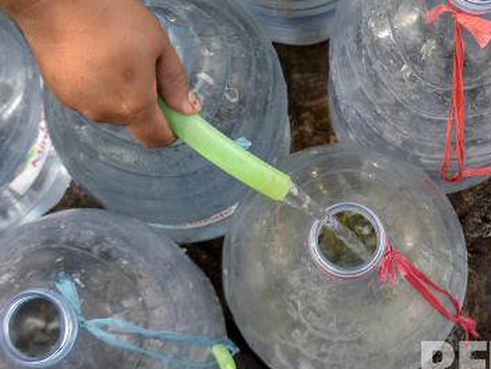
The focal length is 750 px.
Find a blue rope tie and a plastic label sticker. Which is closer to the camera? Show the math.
Blue rope tie: pixel (134, 329), depth ≈ 57.6 cm
Plastic label sticker: pixel (20, 178), depth ≈ 76.1 cm
Compare the depths: 57.6 < 76.1
Answer: blue rope tie
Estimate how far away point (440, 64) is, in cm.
60.4
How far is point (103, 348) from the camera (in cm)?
58.6
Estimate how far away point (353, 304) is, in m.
0.584
